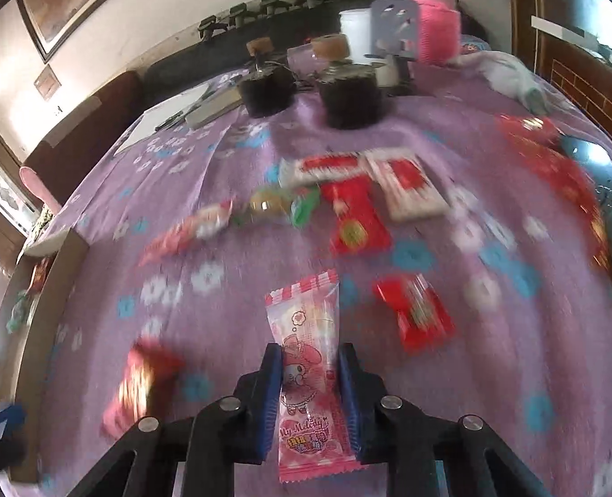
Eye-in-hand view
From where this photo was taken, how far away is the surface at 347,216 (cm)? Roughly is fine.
16 centimeters
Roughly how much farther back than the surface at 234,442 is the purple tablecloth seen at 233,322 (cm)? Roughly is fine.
9 centimeters
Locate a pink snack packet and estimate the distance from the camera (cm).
307,375, 11 centimeters
